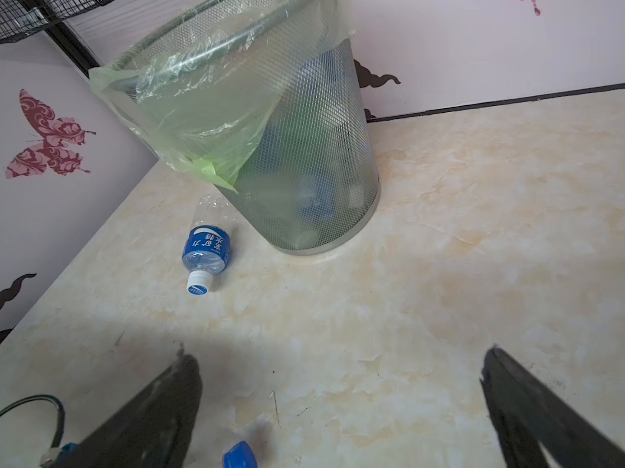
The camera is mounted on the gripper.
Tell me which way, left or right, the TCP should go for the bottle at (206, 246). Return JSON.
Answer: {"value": "left"}
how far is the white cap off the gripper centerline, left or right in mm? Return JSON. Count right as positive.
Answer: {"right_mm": -193}
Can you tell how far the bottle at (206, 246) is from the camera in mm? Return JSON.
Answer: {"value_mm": 427}
